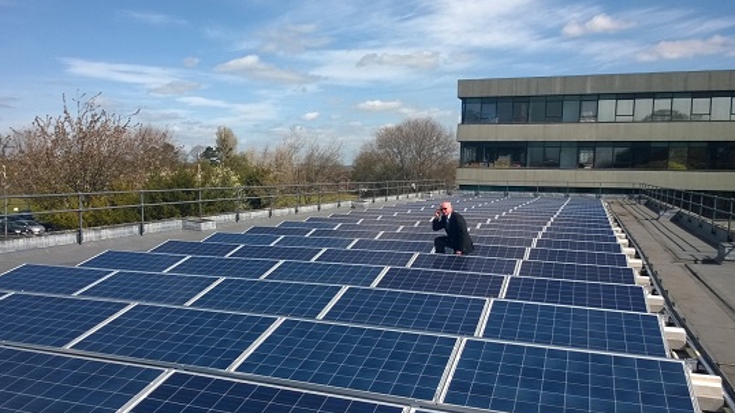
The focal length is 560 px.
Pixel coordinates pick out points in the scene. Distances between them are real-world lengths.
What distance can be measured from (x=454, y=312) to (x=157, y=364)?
2.57 meters

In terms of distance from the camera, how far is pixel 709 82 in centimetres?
4278

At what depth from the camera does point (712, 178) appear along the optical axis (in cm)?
4430

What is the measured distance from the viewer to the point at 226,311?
16.4 feet

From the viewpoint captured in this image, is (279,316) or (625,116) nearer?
(279,316)

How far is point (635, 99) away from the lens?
1765 inches

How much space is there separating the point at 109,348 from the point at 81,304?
1311 mm

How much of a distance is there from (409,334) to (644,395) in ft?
5.30

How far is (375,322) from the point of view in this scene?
5.00 metres

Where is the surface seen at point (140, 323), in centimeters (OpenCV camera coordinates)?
(-194, 100, 471)

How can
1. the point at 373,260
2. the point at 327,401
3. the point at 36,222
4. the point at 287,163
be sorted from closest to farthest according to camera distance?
the point at 327,401 → the point at 373,260 → the point at 36,222 → the point at 287,163

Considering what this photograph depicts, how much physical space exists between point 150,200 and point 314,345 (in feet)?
63.6

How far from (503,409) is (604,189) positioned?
46.8 m

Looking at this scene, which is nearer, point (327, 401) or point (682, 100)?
point (327, 401)

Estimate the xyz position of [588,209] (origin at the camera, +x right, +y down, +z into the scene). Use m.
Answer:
(9.47, 0.15, 24.28)

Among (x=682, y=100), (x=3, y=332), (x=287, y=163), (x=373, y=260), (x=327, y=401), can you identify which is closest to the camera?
(x=327, y=401)

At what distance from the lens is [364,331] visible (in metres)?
4.37

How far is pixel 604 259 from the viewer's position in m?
9.15

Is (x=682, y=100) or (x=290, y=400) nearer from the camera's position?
(x=290, y=400)

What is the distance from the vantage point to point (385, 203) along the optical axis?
107 feet

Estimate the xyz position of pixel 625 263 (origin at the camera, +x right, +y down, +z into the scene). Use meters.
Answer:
(3.96, 0.87, 8.71)

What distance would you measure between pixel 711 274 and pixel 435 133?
63.2 m

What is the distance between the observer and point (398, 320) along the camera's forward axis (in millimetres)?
5018
